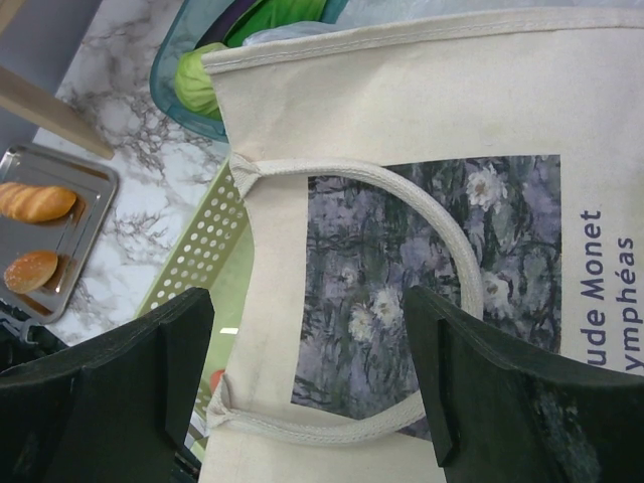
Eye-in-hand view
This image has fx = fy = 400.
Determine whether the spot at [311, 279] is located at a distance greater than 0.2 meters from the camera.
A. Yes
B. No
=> A.
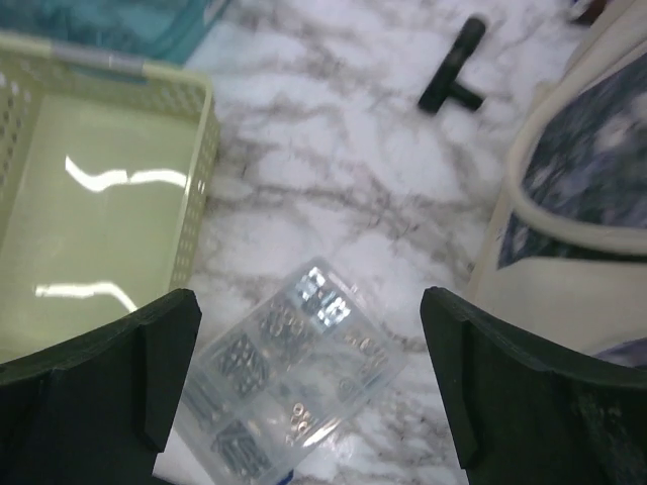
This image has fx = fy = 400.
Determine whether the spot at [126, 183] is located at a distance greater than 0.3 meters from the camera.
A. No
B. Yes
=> B.
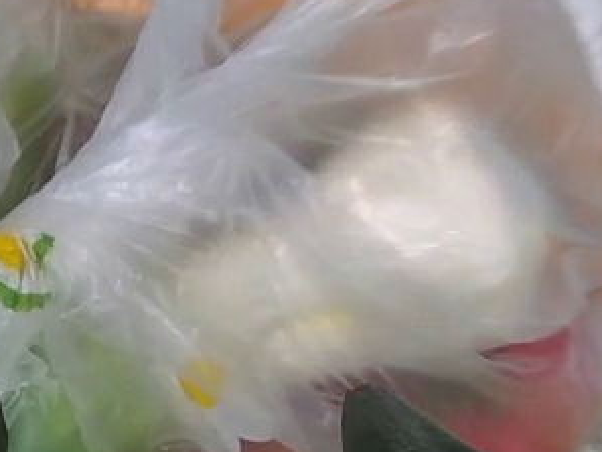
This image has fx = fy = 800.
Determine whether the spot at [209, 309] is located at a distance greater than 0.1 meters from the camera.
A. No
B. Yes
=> B.
